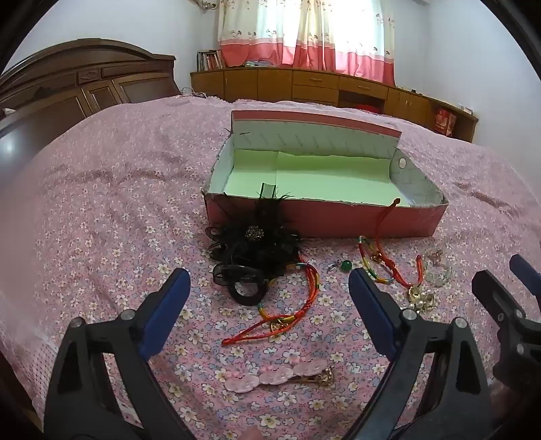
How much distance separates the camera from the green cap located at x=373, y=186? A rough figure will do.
No green cap in this image
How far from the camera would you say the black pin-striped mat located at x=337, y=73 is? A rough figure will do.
No black pin-striped mat in view
I want to know how far the pink flowered cover located at x=101, y=216 is from the camera. A rough figure will do.
8 inches
